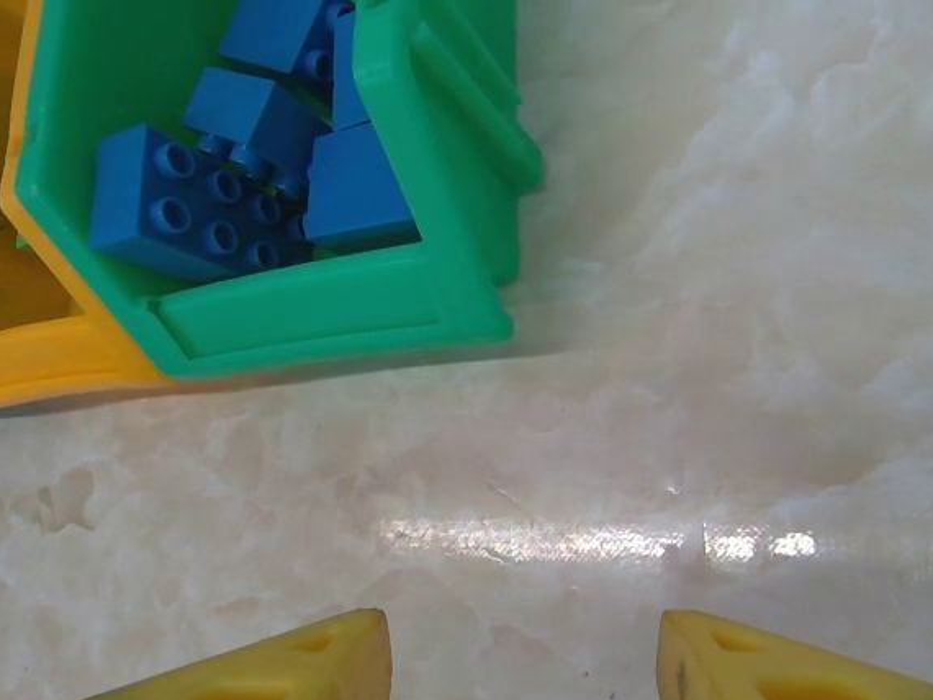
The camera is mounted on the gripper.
Q1. If a spotlight crossed the photo starting at the right edge, would it light the orange plastic bin located at column 59, row 342 before or after lighting the centre?
A1. after

Q2. Which side border of the image, left or right, has less space between it and the orange plastic bin located at column 59, row 342?
A2. left

Q3. If you cut the photo in half but wanted to keep the part of the green bin located at column 121, row 64, which half would you keep, left or right?
A3. left

Q4. For someone facing the lens head-on, which arm, left or right, would have to reach across their body to touch the green bin located at column 121, row 64?
A4. left

